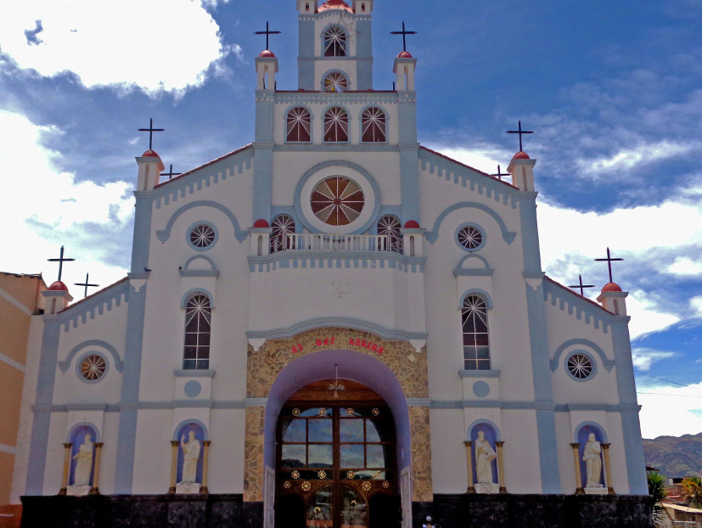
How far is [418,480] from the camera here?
76.4ft

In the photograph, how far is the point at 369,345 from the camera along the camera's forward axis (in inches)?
948

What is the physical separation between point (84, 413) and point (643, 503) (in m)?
18.1

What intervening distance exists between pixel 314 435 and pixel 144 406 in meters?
6.21

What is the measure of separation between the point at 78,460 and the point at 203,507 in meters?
4.38

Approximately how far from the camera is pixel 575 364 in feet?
84.0

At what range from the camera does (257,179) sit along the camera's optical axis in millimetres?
26666

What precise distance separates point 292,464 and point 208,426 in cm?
412

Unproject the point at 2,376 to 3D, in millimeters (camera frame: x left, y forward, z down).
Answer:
(10956, 23542, 3531)

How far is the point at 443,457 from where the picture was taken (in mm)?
23909

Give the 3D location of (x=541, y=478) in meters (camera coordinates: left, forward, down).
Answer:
(-6.04, 23.93, 6.78)

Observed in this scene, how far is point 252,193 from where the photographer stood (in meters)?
26.6

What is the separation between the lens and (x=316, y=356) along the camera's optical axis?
80.0 feet

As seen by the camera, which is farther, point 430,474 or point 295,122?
point 295,122

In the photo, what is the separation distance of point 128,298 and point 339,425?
8.65 meters

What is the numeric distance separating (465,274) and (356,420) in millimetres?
6642

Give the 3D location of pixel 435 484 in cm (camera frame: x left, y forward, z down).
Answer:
(-266, 2362, 689)

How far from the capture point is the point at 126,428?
2405 centimetres

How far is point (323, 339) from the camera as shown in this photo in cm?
2402
